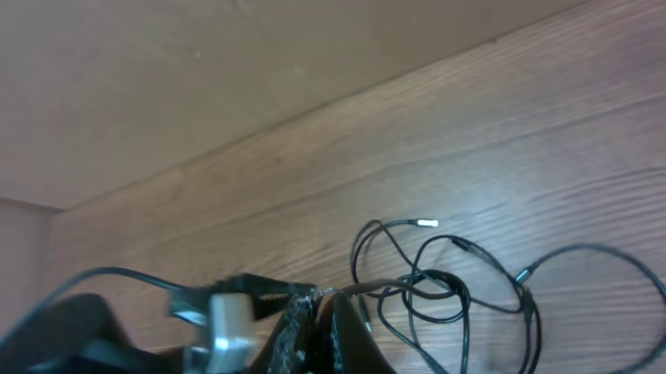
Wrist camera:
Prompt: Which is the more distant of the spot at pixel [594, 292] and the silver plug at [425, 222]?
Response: The silver plug at [425, 222]

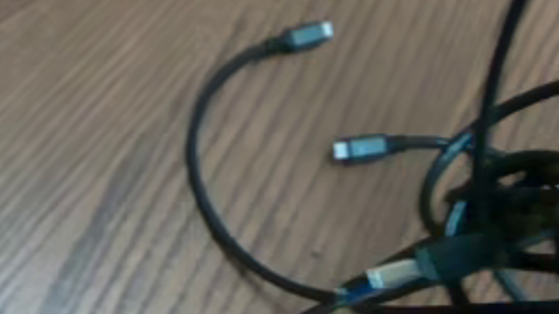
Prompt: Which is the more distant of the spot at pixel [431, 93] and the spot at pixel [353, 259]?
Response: The spot at pixel [431, 93]

